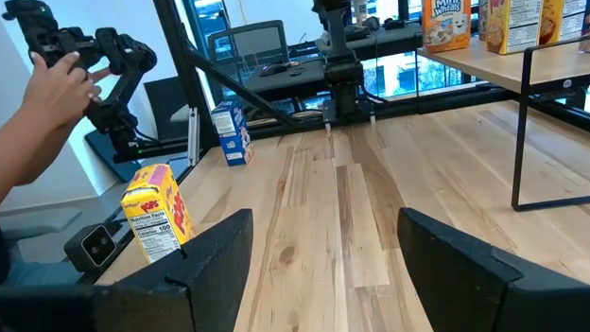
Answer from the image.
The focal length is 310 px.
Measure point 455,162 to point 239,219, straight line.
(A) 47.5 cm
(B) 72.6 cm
A
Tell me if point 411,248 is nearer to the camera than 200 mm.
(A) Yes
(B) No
A
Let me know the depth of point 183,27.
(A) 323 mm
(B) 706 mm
B
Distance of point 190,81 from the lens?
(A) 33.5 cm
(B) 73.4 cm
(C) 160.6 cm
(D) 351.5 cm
B
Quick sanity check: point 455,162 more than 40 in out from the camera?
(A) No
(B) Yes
A
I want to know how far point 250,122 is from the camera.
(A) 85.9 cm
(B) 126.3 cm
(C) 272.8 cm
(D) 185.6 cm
A
